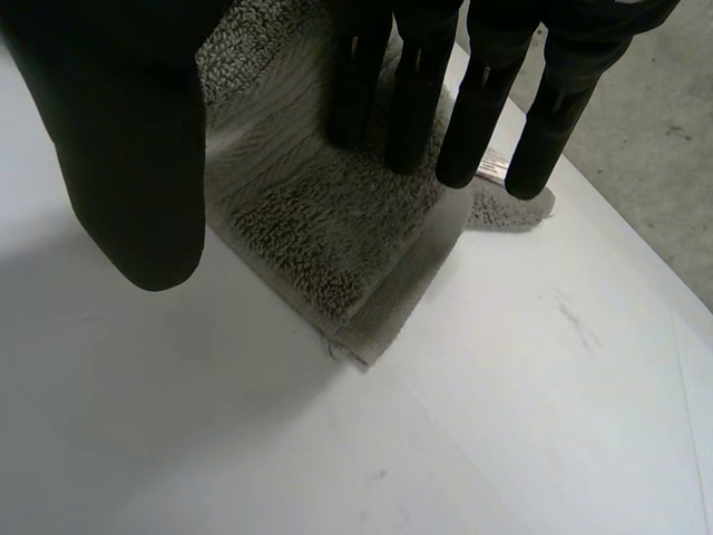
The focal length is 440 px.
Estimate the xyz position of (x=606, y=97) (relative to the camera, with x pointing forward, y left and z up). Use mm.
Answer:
(544, -317, 208)

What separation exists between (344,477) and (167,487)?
48 mm

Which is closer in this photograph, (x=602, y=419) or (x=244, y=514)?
(x=244, y=514)

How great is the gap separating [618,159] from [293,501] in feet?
2.00

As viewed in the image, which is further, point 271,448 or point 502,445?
point 502,445

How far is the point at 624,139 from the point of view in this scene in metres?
0.55

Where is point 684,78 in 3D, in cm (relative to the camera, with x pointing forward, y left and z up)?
(50.0, -38.2, 21.3)

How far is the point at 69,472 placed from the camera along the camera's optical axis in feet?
0.29

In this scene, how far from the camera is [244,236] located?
148mm

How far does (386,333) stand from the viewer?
0.16 meters

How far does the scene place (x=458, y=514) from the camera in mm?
138

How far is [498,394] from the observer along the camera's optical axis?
0.18m

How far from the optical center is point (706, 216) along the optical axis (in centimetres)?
53.7

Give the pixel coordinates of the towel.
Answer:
(324,223)

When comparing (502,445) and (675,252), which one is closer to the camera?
(502,445)

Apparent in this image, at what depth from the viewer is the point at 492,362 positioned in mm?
196

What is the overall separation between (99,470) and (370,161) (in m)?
0.13

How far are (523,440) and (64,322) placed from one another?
0.17 m
